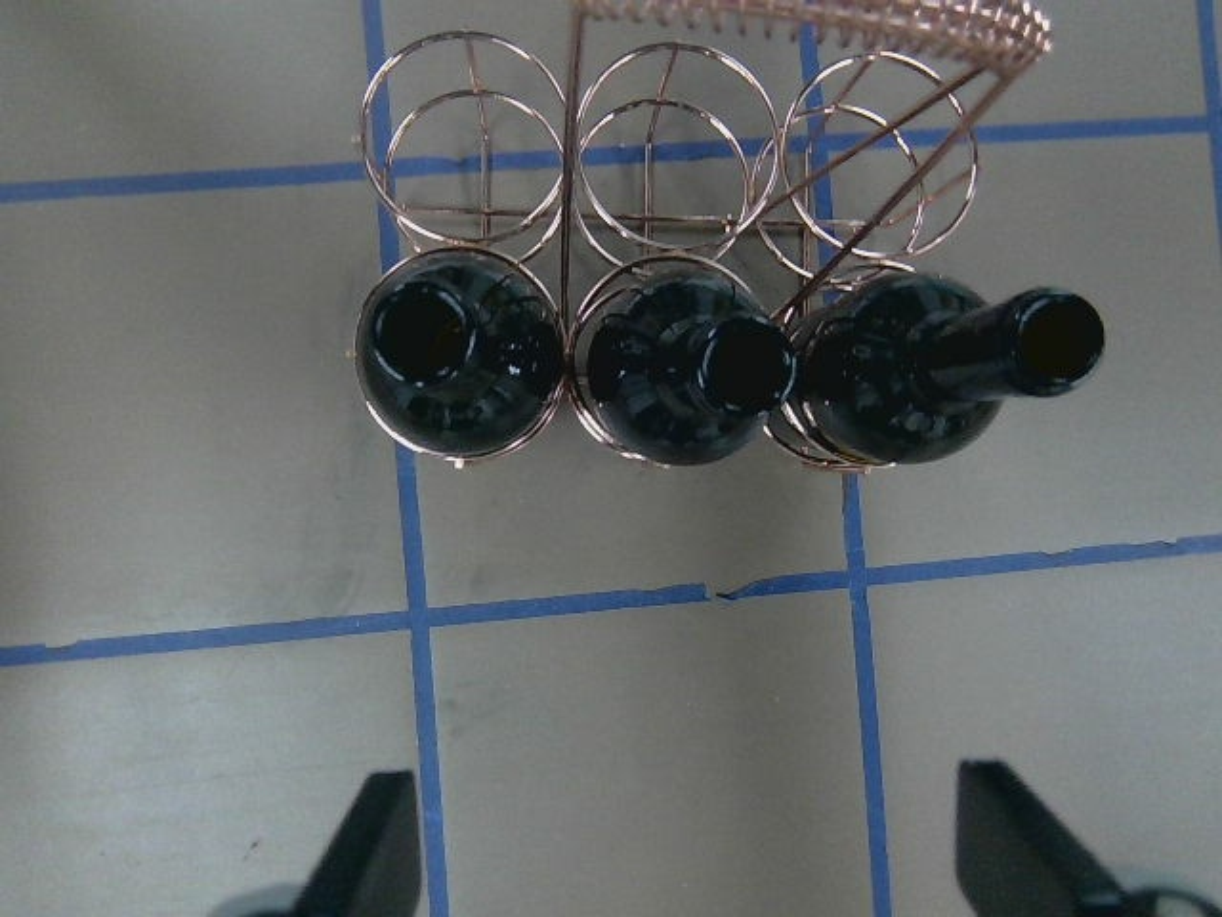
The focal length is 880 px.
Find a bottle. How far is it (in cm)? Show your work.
Position in the image: (909, 363)
Opposite edges: (947, 279), (947, 453)
Span in the image = 453 - 279 = 174 px
Physical span ≈ 6.3 cm
Distance from the camera = focal length * physical span / span in the image = 880 * 6.3 / 174 = 31.9 cm
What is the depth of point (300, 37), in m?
0.466
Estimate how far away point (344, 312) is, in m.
0.466
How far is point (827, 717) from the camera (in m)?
0.481
